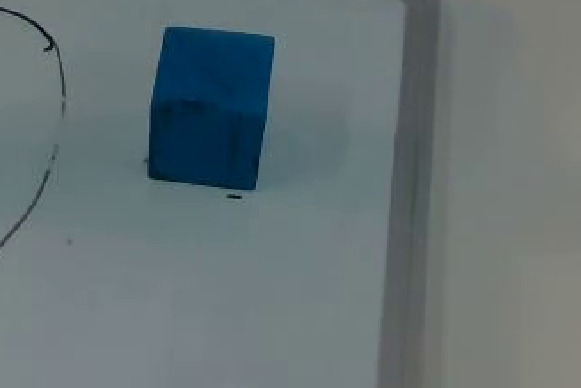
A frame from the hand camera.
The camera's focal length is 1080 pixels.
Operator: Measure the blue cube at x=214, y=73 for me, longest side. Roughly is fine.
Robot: Approx. 3 in.
